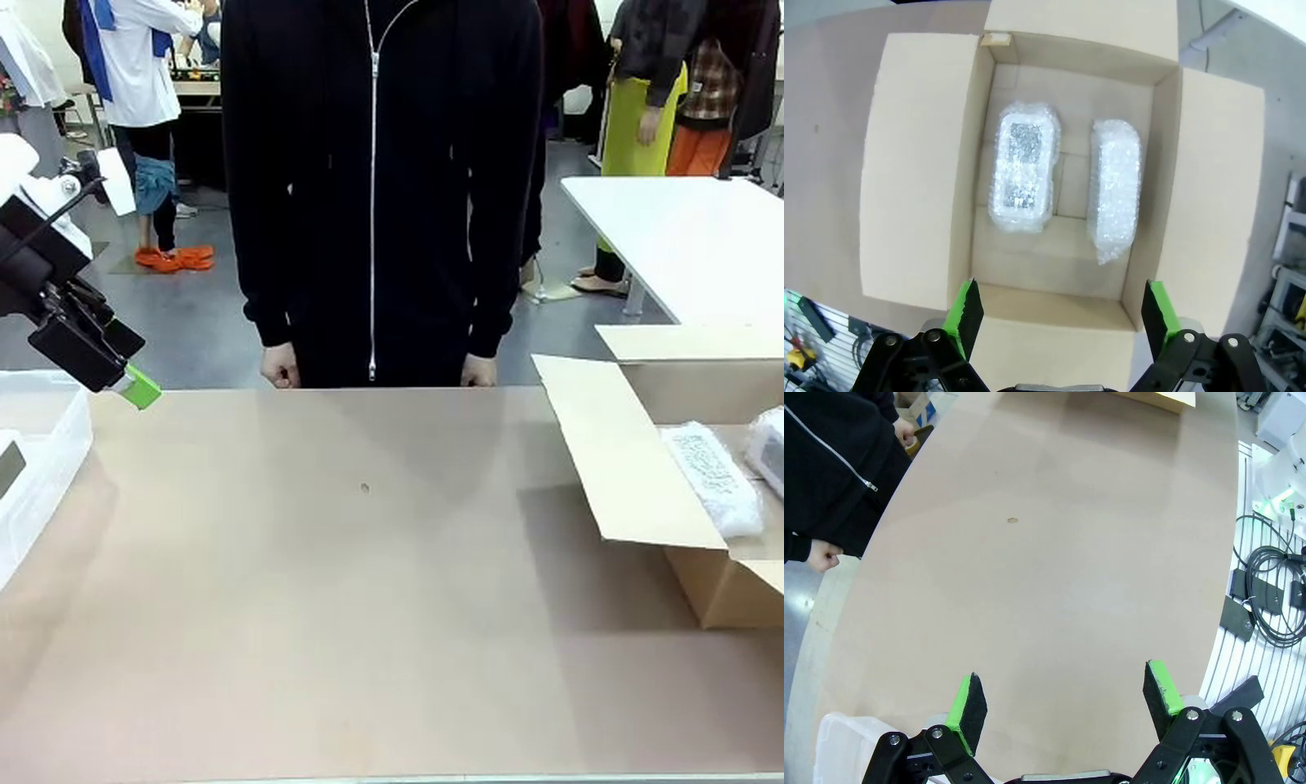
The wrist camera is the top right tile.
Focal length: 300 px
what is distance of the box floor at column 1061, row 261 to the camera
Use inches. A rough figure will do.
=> 18 inches
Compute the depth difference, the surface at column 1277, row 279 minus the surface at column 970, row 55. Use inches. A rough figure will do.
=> 42 inches
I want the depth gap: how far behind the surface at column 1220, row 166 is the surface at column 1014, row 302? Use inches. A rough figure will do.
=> 4 inches
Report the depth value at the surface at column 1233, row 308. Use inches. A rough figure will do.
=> 56 inches
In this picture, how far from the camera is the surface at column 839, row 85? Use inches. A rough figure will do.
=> 16 inches
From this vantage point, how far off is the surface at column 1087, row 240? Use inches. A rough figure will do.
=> 17 inches
